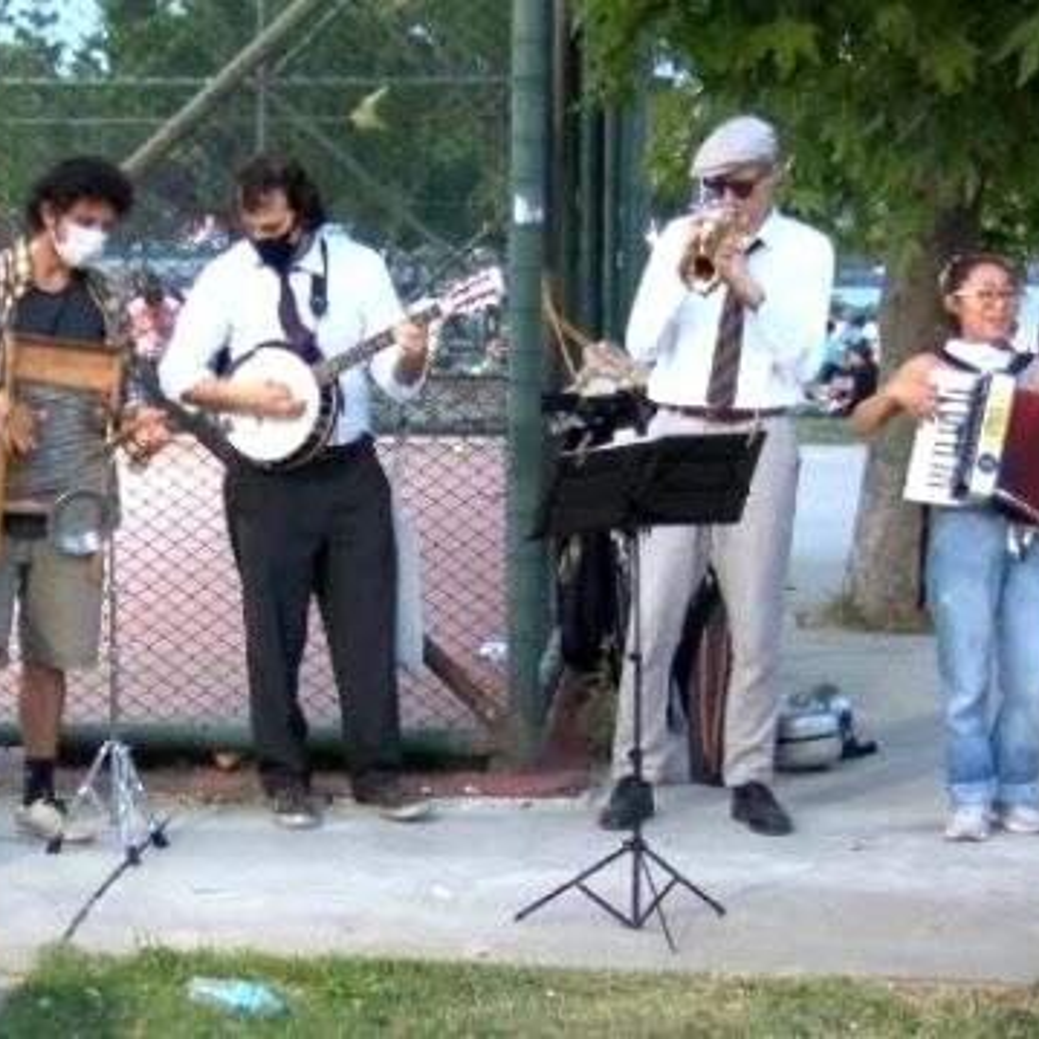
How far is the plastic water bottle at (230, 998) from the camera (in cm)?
599.2
